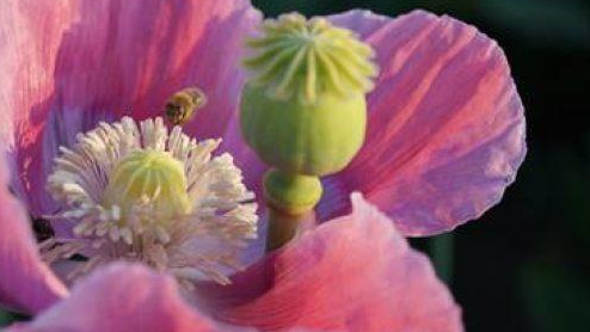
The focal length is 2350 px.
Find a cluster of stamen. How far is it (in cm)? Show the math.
Location: (151, 203)
Edges: (48, 186), (256, 217)
Size in the image = √((256 - 48)² + (217 - 186)²) = 210 px
True size ≈ 4.5 cm
Distance = focal length × true size / size in the image = 2350 × 4.5 / 210 = 50.4 cm
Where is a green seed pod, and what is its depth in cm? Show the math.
Location: (306, 94)
Edges: (303, 173), (308, 20)
Size in the image = √((308 - 303)² + (173 - 20)²) = 153 px
True size ≈ 2.9 cm
Distance = focal length × true size / size in the image = 2350 × 2.9 / 153 = 44.5 cm
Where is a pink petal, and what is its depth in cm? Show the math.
Location: (432, 123)
Edges: (430, 233), (437, 18)
Size in the image = √((437 - 430)² + (233 - 18)²) = 215 px
True size ≈ 4.6 cm
Distance = focal length × true size / size in the image = 2350 × 4.6 / 215 = 50.3 cm
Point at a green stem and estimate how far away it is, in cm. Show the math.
Location: (289, 204)
Edges: (275, 249), (297, 174)
Size in the image = √((297 - 275)² + (249 - 174)²) = 78 px
True size ≈ 1.5 cm
Distance = focal length × true size / size in the image = 2350 × 1.5 / 78 = 45.2 cm
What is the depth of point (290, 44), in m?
0.448
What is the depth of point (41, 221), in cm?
49.9
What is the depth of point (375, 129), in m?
0.509
